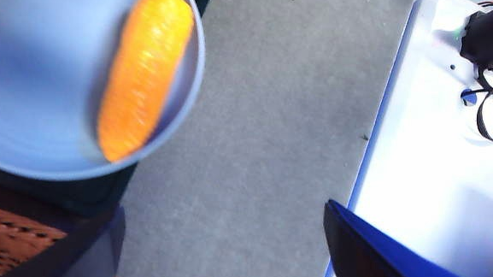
How far forward is the brown wicker basket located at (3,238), measured from the fingertips along where the gripper points?
=> About 13.8 centimetres.
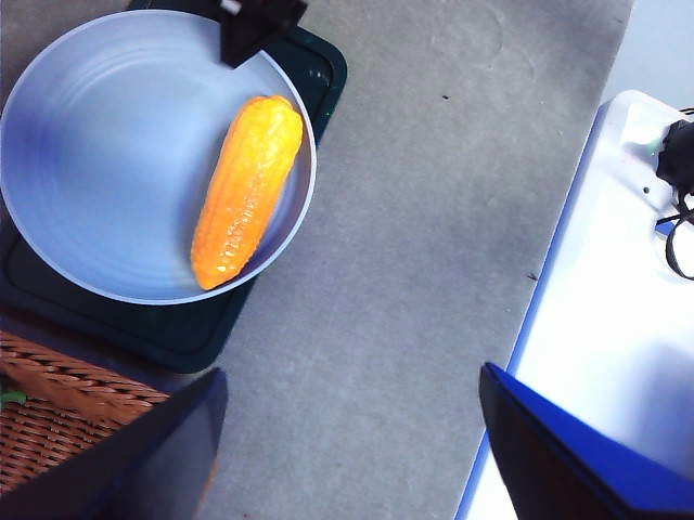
How far forward is the brown wicker basket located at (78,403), measured from the fingertips along where the gripper points?
=> About 15.0 centimetres.
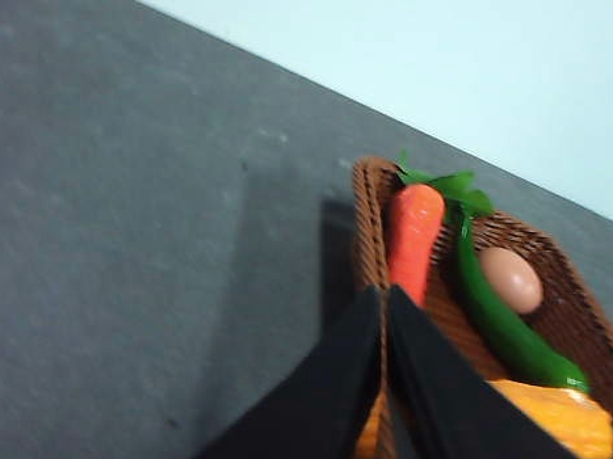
How far forward is the brown wicker basket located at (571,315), measured from the fingertips along where the gripper points?
=> About 26.7 centimetres.
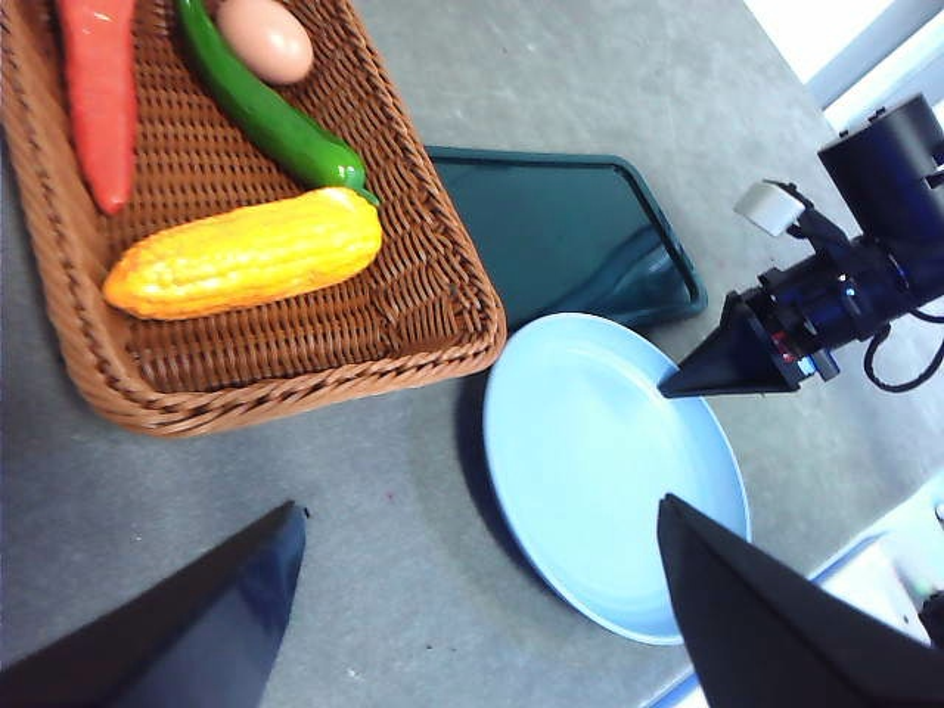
How far forward is the red-orange carrot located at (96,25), measured from the fingertips along where the gripper points?
=> About 24.8 centimetres.
